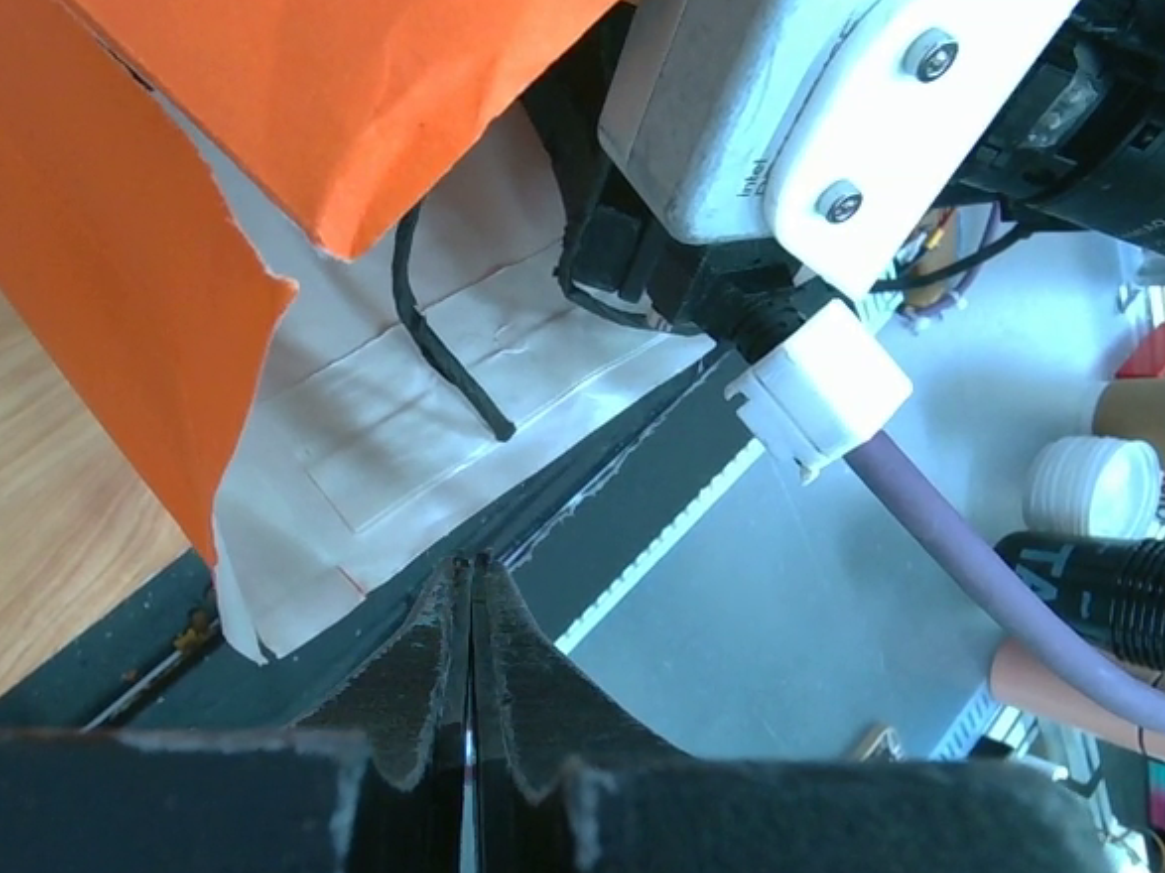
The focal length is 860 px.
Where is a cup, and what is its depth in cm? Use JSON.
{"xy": [1092, 483], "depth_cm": 63.5}
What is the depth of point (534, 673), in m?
0.092
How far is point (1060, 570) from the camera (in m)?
0.605
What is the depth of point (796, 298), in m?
0.128
